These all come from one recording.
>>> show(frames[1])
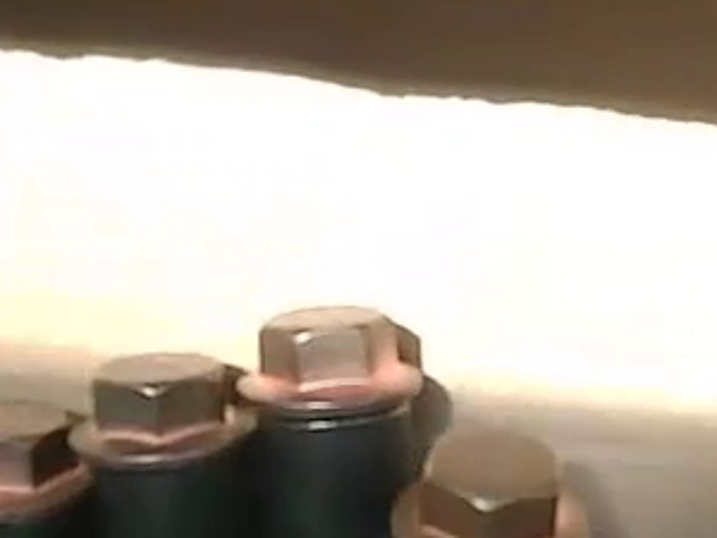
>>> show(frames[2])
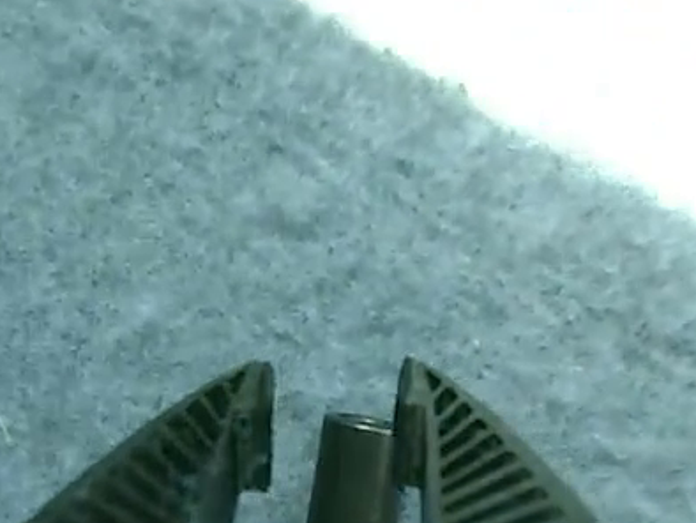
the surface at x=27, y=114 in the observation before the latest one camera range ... 14 centimeters.
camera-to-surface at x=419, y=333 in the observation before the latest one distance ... 14 centimeters.
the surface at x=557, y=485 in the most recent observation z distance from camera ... 10 centimeters.
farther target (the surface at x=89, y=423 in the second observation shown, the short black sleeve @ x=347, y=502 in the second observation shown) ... The surface at x=89, y=423 in the second observation shown.
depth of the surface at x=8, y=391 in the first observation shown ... 14 centimeters.
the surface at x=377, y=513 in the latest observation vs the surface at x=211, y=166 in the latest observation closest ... The surface at x=377, y=513 in the latest observation.
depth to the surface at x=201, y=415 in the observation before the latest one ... 12 centimeters.
